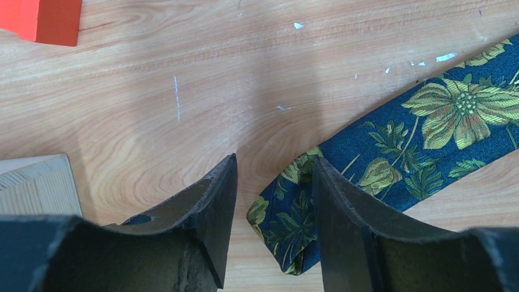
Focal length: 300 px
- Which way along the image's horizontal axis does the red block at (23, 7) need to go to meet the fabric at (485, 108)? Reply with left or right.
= right
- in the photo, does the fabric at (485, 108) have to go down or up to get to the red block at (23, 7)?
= up
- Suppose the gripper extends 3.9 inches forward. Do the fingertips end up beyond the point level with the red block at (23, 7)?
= Yes.
